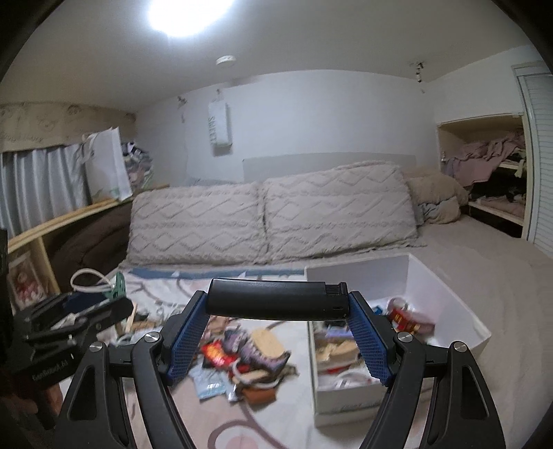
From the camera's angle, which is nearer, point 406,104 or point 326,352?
point 326,352

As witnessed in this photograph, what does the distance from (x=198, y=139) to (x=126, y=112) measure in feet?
2.245

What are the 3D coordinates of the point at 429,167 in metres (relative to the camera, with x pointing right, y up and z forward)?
(1.047, 0.486, 1.150)

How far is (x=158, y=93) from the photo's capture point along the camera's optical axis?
3.300ft

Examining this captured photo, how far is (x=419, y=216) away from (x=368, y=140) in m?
0.593

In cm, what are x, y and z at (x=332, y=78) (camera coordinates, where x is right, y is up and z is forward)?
(34.4, 101.6, 105.5)

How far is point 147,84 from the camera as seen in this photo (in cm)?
84.4

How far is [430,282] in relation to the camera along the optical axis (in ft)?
1.128

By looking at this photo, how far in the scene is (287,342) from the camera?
15.67 inches

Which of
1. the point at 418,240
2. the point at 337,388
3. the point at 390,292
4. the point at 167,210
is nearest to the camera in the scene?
the point at 337,388

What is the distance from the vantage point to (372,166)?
2.883ft

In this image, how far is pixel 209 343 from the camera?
0.375 metres

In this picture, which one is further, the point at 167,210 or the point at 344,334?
the point at 167,210

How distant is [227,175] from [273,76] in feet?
2.397

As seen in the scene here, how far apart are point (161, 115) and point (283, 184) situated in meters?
1.106

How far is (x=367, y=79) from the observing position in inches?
40.53

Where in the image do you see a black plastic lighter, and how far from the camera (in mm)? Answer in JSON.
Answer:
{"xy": [276, 300], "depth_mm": 107}

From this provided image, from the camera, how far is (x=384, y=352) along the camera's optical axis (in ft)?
0.214
